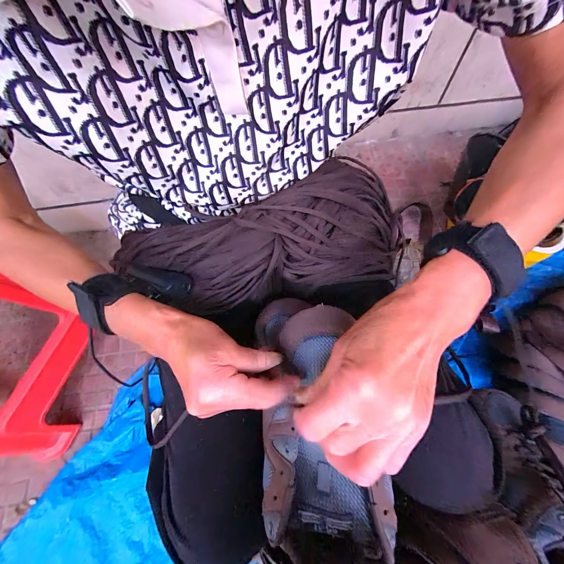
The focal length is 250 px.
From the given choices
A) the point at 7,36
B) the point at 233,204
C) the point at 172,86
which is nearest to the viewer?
the point at 7,36

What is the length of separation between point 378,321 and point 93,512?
2.247 ft

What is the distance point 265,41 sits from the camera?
16.2 cm

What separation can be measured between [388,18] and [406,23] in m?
0.013

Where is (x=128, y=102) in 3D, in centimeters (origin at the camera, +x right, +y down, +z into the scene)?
(-10.6, -12.4, 17.2)

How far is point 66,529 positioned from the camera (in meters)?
0.466

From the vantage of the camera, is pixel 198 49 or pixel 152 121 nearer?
pixel 198 49

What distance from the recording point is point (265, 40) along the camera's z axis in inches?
6.34

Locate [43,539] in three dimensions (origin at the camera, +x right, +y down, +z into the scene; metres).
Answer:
(-0.436, 0.471, 0.455)

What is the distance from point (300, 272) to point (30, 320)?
0.830 m

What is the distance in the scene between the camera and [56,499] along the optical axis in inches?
18.70

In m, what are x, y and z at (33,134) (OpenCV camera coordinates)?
(-0.161, -0.095, 0.161)

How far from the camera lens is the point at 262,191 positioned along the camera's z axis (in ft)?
0.826

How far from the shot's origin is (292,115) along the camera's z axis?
0.626 ft

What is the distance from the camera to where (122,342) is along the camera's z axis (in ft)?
2.181

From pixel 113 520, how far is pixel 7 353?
512 mm

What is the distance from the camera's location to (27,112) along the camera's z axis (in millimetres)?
151

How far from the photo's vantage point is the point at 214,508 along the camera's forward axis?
0.763 ft

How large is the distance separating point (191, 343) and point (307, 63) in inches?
8.31

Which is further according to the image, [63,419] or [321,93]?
[63,419]

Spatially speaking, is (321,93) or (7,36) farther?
(321,93)

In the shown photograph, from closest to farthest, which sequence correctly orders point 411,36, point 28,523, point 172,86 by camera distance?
point 411,36 < point 172,86 < point 28,523

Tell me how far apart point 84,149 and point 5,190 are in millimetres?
106
